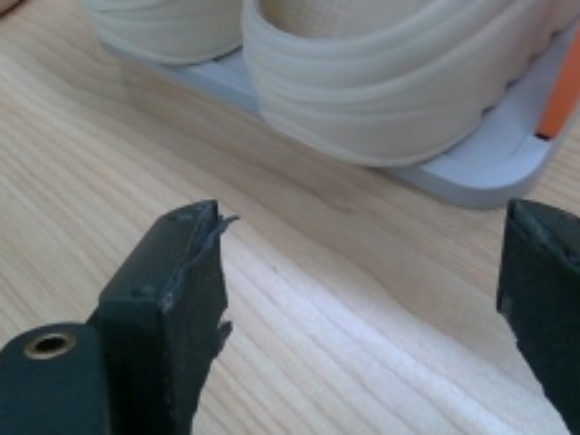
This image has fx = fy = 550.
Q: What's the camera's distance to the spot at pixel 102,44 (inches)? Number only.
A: 11.7
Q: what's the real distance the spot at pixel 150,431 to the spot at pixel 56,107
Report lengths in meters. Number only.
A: 0.236
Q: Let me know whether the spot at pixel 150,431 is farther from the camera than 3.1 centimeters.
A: Yes
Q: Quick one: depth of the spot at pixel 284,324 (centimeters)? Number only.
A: 18.4
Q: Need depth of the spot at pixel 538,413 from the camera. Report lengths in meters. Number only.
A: 0.151
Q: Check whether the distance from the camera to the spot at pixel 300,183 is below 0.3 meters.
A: Yes
